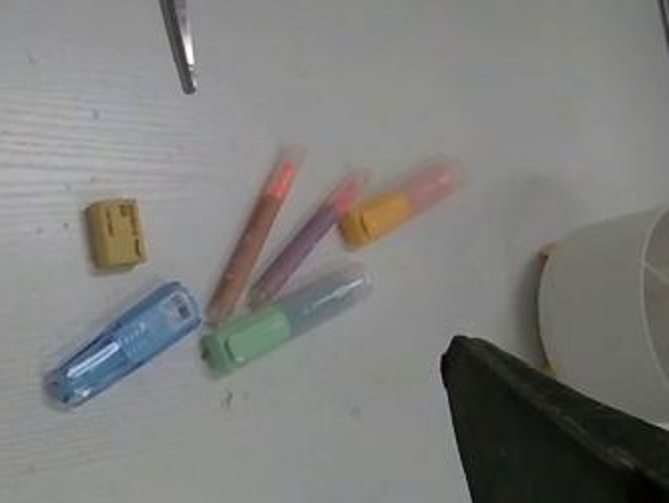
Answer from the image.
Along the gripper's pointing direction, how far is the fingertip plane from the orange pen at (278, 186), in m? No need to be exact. 0.24 meters from the fingertips.
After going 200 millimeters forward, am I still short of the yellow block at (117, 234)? No
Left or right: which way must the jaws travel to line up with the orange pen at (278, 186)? The answer is right.
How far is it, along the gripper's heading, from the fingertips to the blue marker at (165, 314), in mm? That'd be 145 millimeters.
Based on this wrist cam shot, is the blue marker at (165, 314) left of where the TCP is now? Yes
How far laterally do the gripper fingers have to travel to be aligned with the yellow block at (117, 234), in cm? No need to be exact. Just about 5 centimeters to the left.
